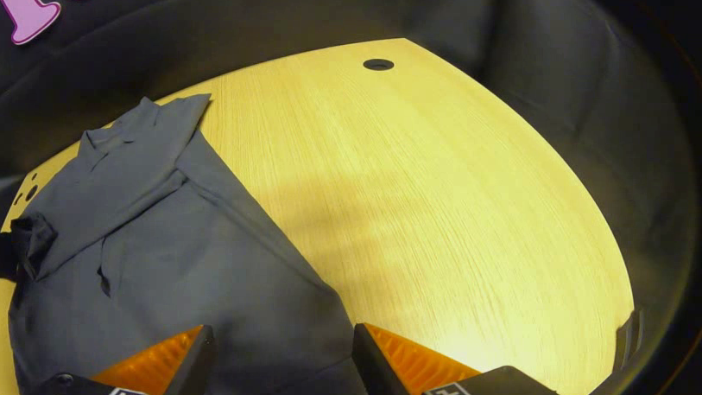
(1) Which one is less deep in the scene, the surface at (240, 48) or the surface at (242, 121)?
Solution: the surface at (242, 121)
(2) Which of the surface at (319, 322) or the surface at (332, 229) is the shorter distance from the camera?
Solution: the surface at (319, 322)
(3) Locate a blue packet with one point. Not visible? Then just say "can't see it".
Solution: can't see it
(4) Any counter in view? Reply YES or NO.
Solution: YES
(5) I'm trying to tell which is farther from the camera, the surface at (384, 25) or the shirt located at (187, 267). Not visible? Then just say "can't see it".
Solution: the surface at (384, 25)
